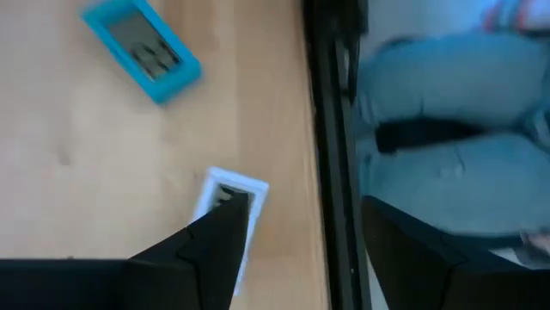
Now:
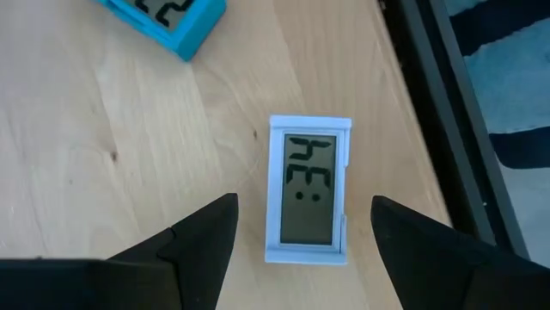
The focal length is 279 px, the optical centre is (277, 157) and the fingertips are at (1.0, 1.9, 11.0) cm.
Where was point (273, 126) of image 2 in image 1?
[211, 174]
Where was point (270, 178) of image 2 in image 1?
[196, 212]
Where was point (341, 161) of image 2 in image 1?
[254, 212]
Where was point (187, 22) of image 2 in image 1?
[167, 80]
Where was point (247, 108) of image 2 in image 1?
[195, 154]
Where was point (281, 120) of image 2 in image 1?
[218, 172]
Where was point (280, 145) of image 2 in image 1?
[211, 190]
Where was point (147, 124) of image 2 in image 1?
[108, 144]
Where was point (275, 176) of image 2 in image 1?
[201, 211]
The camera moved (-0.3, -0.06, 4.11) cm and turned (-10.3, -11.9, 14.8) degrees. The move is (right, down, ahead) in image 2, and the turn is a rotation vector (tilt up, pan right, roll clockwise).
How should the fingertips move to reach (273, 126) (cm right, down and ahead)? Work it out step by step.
Same point in image 1: (211, 174)
Lens distortion: small
Without the rotation = (211, 174) rotated by (10.3, 11.9, -14.8) degrees = (270, 133)
Shift in y = 133 - 126 = 7 px, too small to triangulate
Depth ~ 11.8 cm
Right of the camera = (x - centre x) * depth / focal length = (273 - 277) * 11.8 / 279 = -0.2 cm
Down from the camera = (y - centre y) * depth / focal length = (126 - 157) * 11.8 / 279 = -1.3 cm
From the fingertips = (right, down, depth) - fingertips = (-0.2, -1.3, 11.8) - (1.0, 1.9, 11.0) = (-1.2, -3.2, 0.8) cm
Would the fingertips close on that exact spot? no
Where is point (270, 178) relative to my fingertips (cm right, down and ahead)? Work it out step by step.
Same point in image 1: (196, 212)
Lens distortion: small
Without the rotation = (196, 212) rotated by (10.3, 11.9, -14.8) degrees = (266, 171)
Shift in y = 171 - 178 = -7 px, too small to triangulate
Depth ~ 11.9 cm
Right of the camera = (x - centre x) * depth / focal length = (270 - 277) * 11.9 / 279 = -0.3 cm
Down from the camera = (y - centre y) * depth / focal length = (178 - 157) * 11.9 / 279 = 0.9 cm
From the fingertips = (right, down, depth) - fingertips = (-0.3, 0.9, 11.9) - (1.0, 1.9, 11.0) = (-1.3, -1.0, 0.9) cm
Would the fingertips close on that exact spot? maybe
